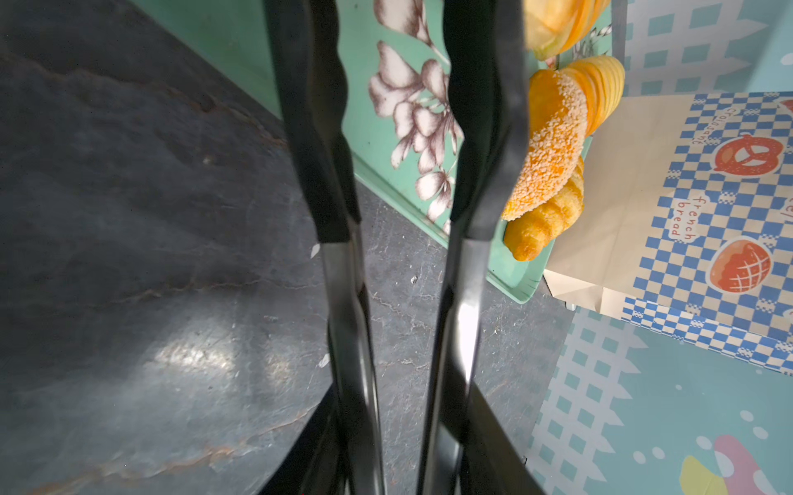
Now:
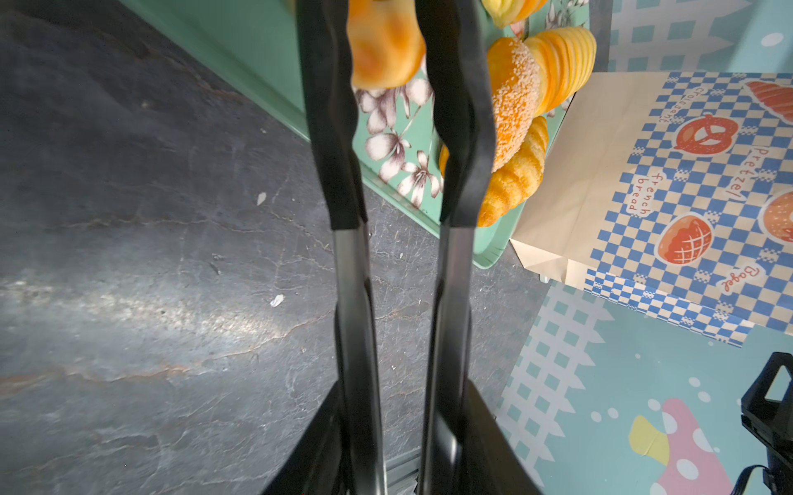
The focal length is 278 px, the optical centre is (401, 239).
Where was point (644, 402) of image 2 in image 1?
[693, 440]
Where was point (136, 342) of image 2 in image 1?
[180, 426]
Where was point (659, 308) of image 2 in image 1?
[711, 339]
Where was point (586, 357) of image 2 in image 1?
[621, 390]
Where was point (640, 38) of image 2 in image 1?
[653, 63]
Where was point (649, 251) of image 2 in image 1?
[700, 279]
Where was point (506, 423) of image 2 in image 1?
[539, 466]
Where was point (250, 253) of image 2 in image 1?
[302, 311]
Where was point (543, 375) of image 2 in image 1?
[575, 410]
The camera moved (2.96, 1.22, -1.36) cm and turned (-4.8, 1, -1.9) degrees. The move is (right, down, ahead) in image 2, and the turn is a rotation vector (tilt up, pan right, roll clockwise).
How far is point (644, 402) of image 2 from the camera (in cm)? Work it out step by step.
In image 1: (693, 440)
Lens distortion: small, but non-square pixels can throw off triangulation
Depth ≈ 63.4 cm
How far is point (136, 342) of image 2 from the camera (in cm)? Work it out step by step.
In image 1: (180, 426)
Lens distortion: small, but non-square pixels can throw off triangulation
Depth ≈ 12.3 cm
